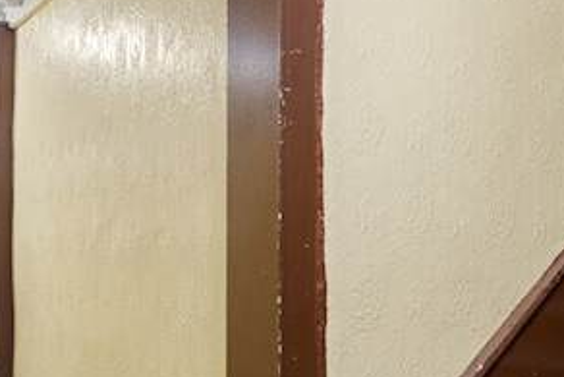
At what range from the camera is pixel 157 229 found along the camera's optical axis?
2.68 meters

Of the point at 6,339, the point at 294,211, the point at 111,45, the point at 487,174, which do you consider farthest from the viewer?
the point at 6,339

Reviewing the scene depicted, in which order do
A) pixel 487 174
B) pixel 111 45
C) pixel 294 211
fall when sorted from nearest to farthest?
pixel 294 211
pixel 487 174
pixel 111 45

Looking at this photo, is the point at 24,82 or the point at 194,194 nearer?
the point at 194,194

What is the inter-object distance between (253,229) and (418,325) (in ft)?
1.72

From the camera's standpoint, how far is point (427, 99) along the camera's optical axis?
6.82ft

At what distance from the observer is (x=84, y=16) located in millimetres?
3445

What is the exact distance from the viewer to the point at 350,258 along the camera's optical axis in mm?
1905

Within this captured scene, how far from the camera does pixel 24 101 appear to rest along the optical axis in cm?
420

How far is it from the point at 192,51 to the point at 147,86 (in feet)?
1.23

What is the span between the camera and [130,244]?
288 cm

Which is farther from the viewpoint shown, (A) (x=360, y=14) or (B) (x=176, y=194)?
(B) (x=176, y=194)

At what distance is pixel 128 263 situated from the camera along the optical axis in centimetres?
289

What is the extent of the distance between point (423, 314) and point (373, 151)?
0.47m

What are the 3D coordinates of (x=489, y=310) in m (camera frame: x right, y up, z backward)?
(0.62, -0.36, -2.15)

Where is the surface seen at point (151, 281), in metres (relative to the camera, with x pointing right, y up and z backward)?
(-0.46, -0.33, -2.70)

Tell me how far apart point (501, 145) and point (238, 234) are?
2.80 feet

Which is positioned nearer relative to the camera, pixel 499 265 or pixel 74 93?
pixel 499 265

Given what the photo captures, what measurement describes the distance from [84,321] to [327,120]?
6.03 feet

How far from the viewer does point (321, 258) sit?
186cm

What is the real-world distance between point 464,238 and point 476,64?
518 mm

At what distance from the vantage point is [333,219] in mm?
1890

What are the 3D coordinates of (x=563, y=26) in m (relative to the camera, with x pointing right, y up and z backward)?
(0.92, 0.53, -2.41)
